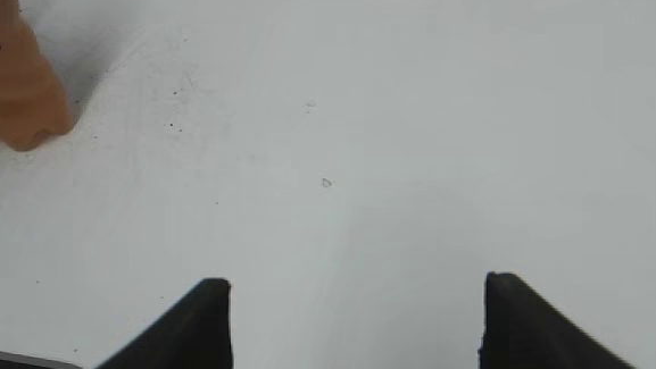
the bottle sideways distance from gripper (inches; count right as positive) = -8.5
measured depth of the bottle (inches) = 15.0
